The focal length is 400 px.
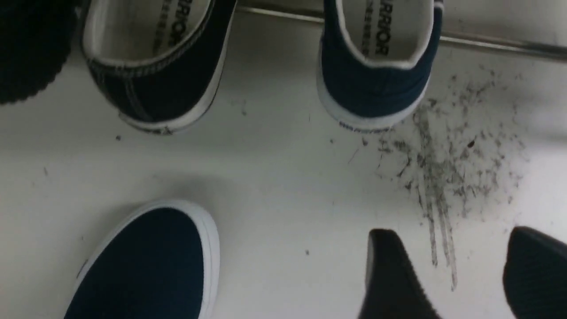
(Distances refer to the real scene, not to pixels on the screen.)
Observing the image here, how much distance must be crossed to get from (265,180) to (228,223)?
4.4cm

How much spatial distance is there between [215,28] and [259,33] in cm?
13.6

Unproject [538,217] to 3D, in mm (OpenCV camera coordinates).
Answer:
(204, 44, 322)

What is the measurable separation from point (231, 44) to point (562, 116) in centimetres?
28.7

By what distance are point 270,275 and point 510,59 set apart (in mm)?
273

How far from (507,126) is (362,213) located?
14.4 centimetres

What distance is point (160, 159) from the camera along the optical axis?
1.057 feet

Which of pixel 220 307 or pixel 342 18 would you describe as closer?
pixel 342 18

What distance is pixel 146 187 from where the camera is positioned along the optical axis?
0.318 m

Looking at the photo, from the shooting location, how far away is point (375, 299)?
79 mm

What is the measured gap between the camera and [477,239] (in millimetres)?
317

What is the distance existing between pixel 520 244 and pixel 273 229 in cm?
21.6

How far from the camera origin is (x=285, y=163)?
0.325 metres

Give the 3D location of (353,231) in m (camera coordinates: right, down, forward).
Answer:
(0.055, 0.054, 0.316)

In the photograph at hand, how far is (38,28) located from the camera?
0.237 metres

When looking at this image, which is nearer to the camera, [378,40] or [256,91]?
[378,40]

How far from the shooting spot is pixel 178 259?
269mm

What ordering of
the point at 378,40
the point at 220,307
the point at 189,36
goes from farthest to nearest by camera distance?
the point at 220,307, the point at 378,40, the point at 189,36

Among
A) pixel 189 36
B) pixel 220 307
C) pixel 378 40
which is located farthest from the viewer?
pixel 220 307

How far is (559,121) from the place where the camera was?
1.110ft

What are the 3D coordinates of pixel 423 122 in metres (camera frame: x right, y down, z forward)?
(0.116, -0.034, 0.335)

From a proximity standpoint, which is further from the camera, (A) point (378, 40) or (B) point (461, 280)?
(B) point (461, 280)

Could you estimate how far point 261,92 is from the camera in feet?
1.101
